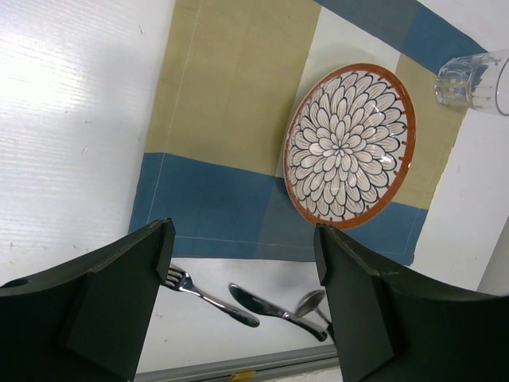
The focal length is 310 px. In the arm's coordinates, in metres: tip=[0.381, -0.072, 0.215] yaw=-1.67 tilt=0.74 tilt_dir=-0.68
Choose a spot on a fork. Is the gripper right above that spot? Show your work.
Fork: at (179, 282)
Going straight down, the gripper lands at: (164, 161)
Offset right in the picture: about 0.009 m
Offset up in the picture: about -0.147 m
Picture right, in the arm's axes = (cos(yaw), sin(yaw)) = (cos(-1.67), sin(-1.67)) = (-0.099, -0.995)
Picture up, in the arm's axes = (-sin(yaw), cos(yaw)) = (0.995, -0.099)
Move = offset right * picture right + offset up * picture up = 0.009 * (-0.099, -0.995) + (-0.147) * (0.995, -0.099) = (-0.147, 0.006) m
Target = tip + move = (0.381, -0.072) + (-0.147, 0.006) = (0.234, -0.066) m
Distance to move = sqrt((-0.147)^2 + 0.006^2) = 0.147 m
Lined up (within 0.02 m)? 0.147 >= 0.02, so no
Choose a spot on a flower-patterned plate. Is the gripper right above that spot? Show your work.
Flower-patterned plate: at (351, 142)
Going straight down, the gripper lands at: (164, 161)
Offset right in the picture: about 0.242 m
Offset up in the picture: about 0.007 m
Picture right, in the arm's axes = (cos(yaw), sin(yaw)) = (cos(-1.67), sin(-1.67)) = (-0.099, -0.995)
Picture up, in the arm's axes = (-sin(yaw), cos(yaw)) = (0.995, -0.099)
Move = offset right * picture right + offset up * picture up = 0.242 * (-0.099, -0.995) + 0.007 * (0.995, -0.099) = (-0.017, -0.241) m
Target = tip + move = (0.381, -0.072) + (-0.017, -0.241) = (0.364, -0.313) m
Distance to move = sqrt((-0.017)^2 + (-0.241)^2) = 0.242 m
Lined up (within 0.02 m)? 0.242 >= 0.02, so no
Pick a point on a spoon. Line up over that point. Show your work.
Spoon: at (308, 304)
Going straight down, the gripper lands at: (164, 161)
Offset right in the picture: about 0.202 m
Offset up in the picture: about -0.240 m
Picture right, in the arm's axes = (cos(yaw), sin(yaw)) = (cos(-1.67), sin(-1.67)) = (-0.099, -0.995)
Picture up, in the arm's axes = (-sin(yaw), cos(yaw)) = (0.995, -0.099)
Move = offset right * picture right + offset up * picture up = 0.202 * (-0.099, -0.995) + (-0.240) * (0.995, -0.099) = (-0.259, -0.177) m
Target = tip + move = (0.381, -0.072) + (-0.259, -0.177) = (0.122, -0.249) m
Distance to move = sqrt((-0.259)^2 + (-0.177)^2) = 0.314 m
Lined up to begin with (within 0.02 m)? 0.314 >= 0.02, so no
